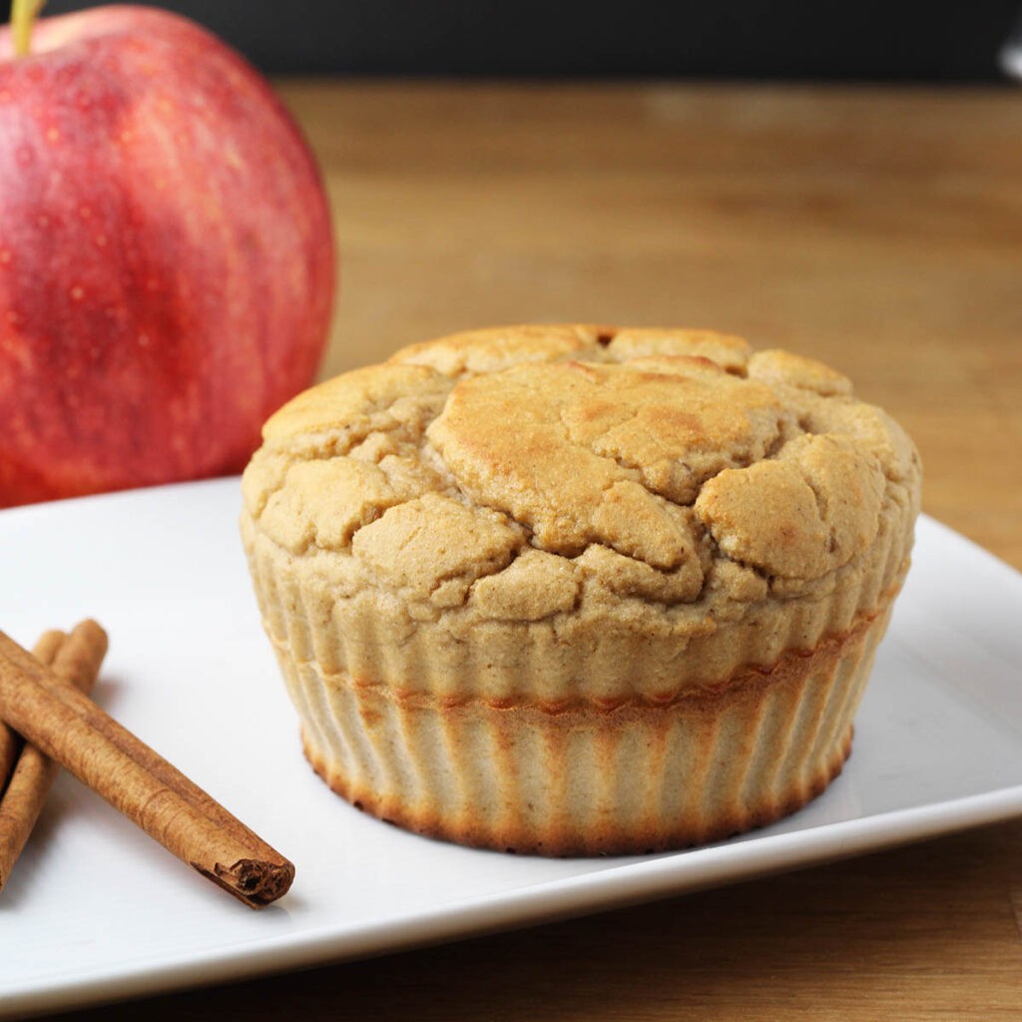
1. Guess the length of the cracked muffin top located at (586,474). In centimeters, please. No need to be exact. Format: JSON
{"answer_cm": 7}
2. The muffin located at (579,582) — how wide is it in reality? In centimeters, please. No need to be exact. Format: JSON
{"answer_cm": 7}
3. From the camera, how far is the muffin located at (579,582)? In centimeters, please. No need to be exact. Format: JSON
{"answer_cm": 23}
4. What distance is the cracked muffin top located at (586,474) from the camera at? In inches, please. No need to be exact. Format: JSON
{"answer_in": 9}
